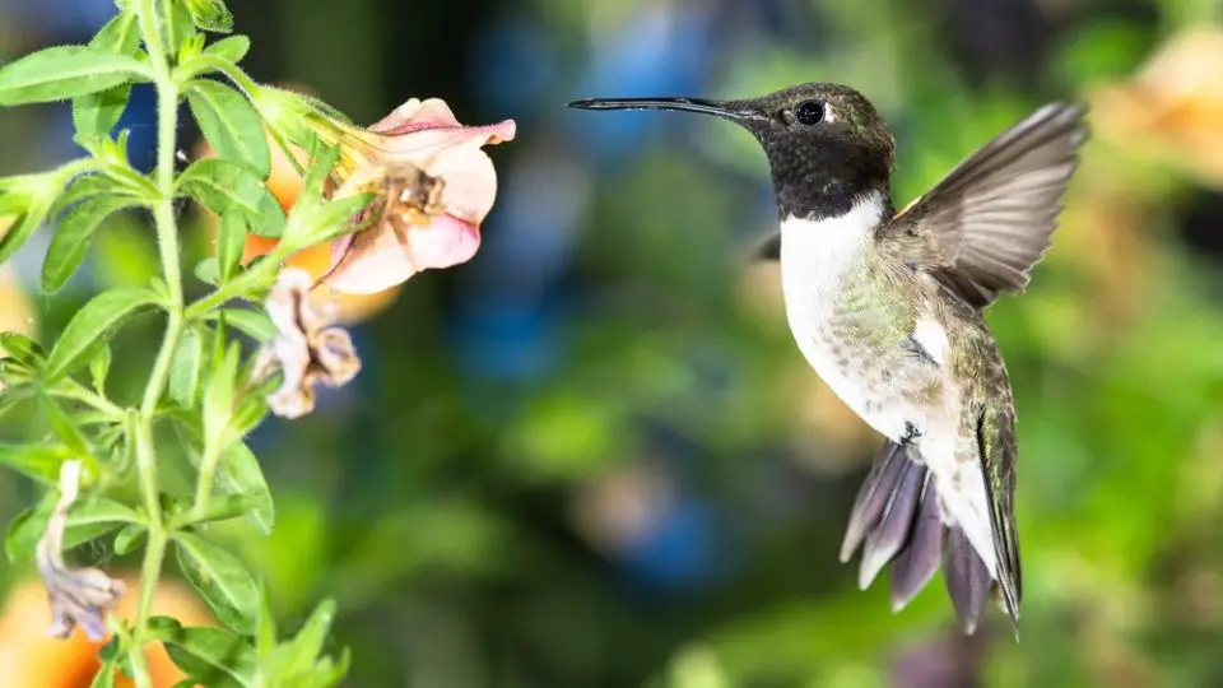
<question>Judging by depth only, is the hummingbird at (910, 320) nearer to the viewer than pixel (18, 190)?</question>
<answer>no</answer>
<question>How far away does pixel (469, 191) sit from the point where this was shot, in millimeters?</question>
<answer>approx. 299 mm</answer>
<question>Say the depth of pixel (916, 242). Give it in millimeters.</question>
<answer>approx. 343 mm</answer>
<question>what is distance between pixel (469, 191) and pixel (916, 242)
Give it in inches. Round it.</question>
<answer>approx. 3 in</answer>
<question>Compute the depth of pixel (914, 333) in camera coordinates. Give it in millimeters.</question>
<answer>approx. 334 mm</answer>
